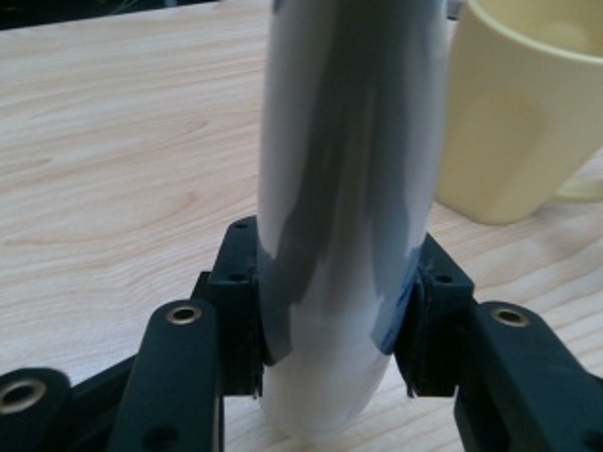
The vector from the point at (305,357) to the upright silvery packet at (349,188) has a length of 37mm.
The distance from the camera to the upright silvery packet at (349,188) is 58mm.
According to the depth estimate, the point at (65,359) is 168mm from the camera.
